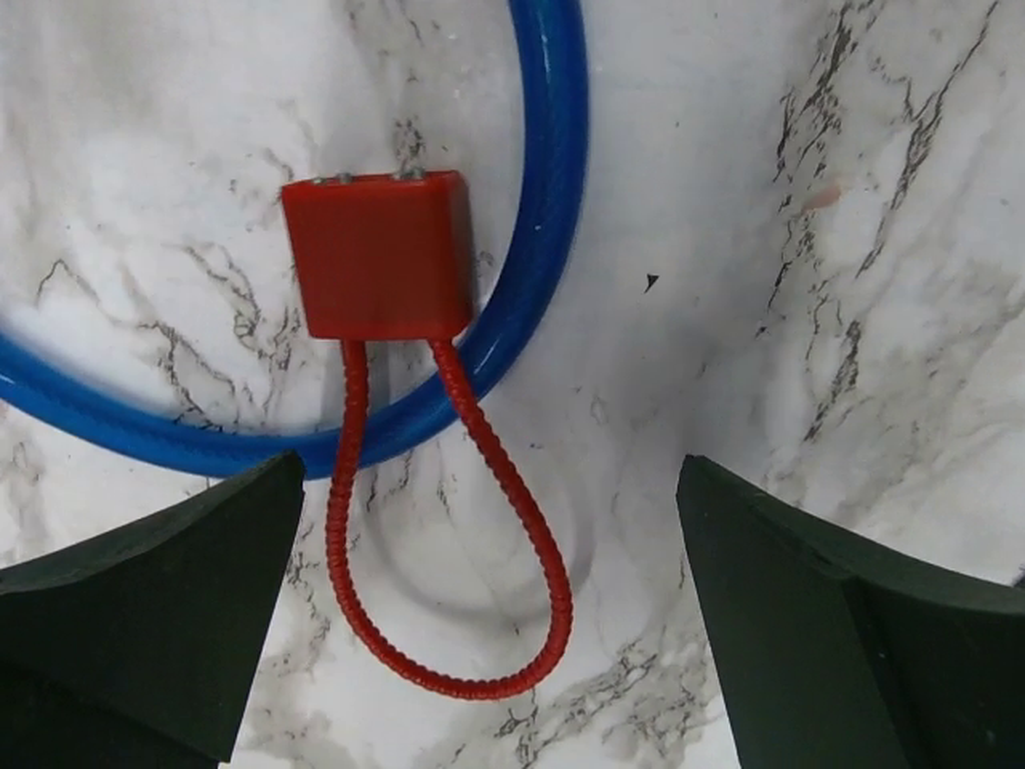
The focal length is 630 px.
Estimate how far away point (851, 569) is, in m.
0.08
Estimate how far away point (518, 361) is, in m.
0.15
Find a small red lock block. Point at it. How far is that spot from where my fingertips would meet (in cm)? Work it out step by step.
Where the fingertips would meet: pixel (490, 471), depth: about 14.9 cm
Small red lock block: pixel (381, 244), depth: about 11.5 cm
Forward = object depth - fingertip depth = 11.5 - 14.9 = -3.4 cm
Right of the fingertips: about -1.8 cm
Down from the fingertips: about -4.6 cm
Distance = sqrt(forward^2 + right^2 + down^2) = sqrt((-3.4)^2 + (-1.8)^2 + (-4.6)^2) = 6.0 cm
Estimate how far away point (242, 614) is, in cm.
11.8
